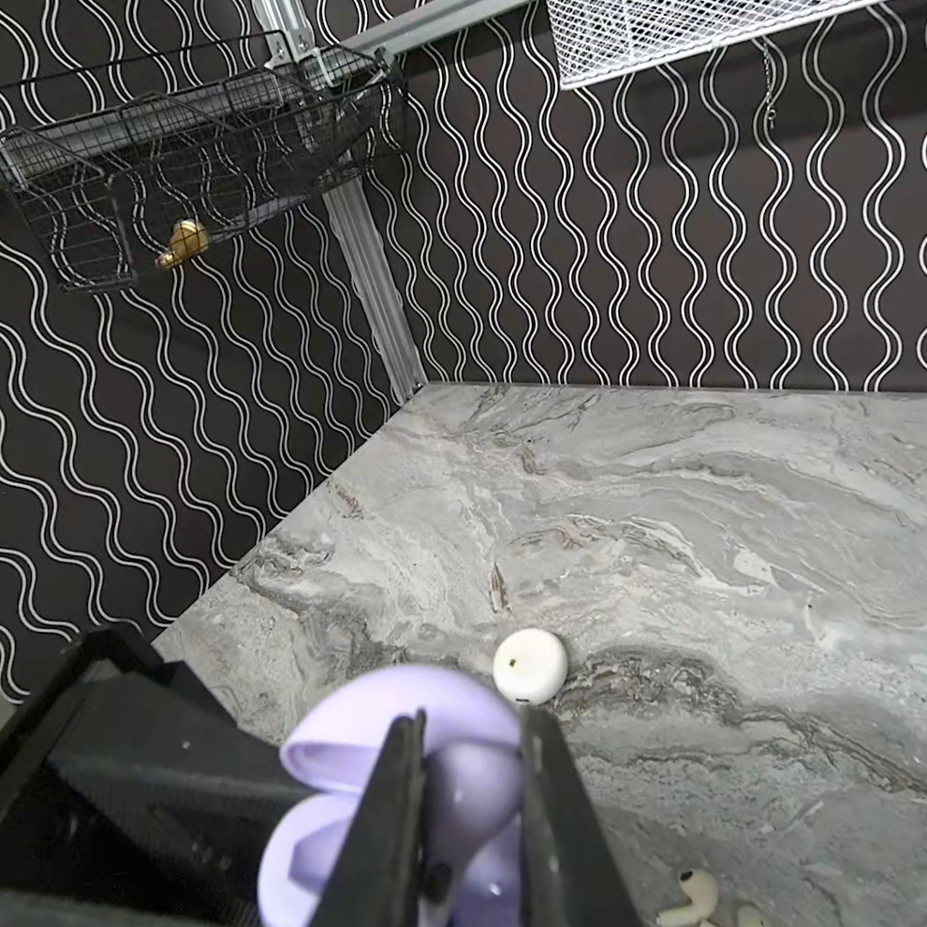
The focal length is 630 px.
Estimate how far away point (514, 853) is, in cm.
9.6
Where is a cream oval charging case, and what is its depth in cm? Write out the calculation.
Pixel: (531, 655)
Edges: (492, 666), (567, 666)
Span in pixels = 567 - 492 = 75 px
Actual span ≈ 4.8 cm
Distance from the camera = focal length × actual span / span in pixels = 630 × 4.8 / 75 = 40.3 cm
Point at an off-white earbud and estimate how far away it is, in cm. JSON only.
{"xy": [699, 886], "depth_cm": 28.5}
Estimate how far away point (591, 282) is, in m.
0.712
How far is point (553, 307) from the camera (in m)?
0.754
